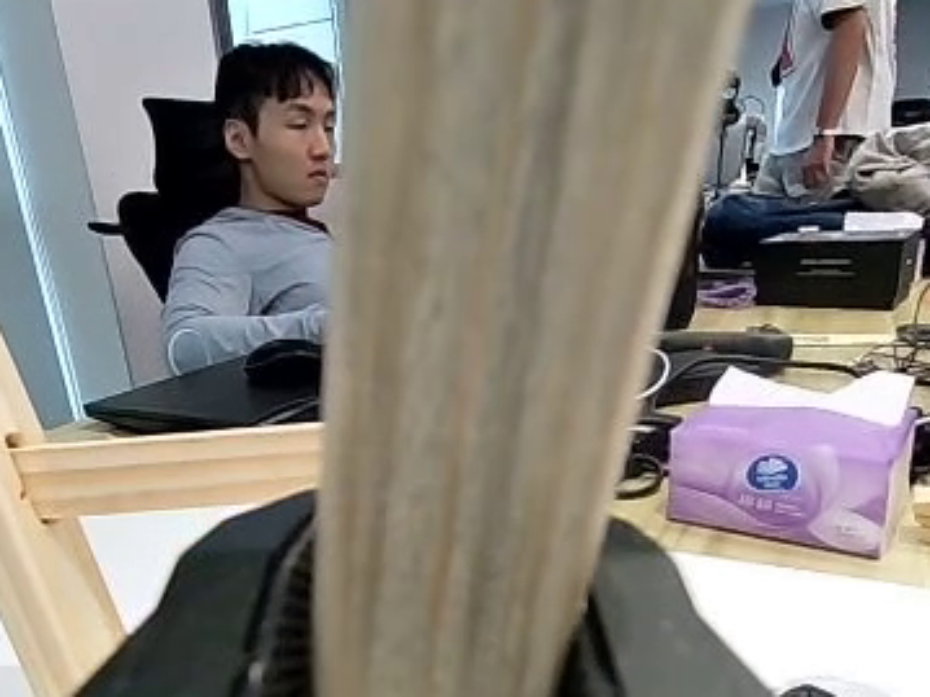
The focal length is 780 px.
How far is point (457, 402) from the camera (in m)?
0.061
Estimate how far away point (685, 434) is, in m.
0.448
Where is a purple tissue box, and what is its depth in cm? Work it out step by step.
Location: (793, 475)
Endpoints: (787, 539), (793, 410)
Span in pixels = sqrt((793 - 787)^2 + (539 - 410)^2) = 129 px
Real span ≈ 6.9 cm
Distance from the camera = focal length * real span / span in pixels = 780 * 6.9 / 129 = 41.7 cm
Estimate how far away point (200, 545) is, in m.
0.077
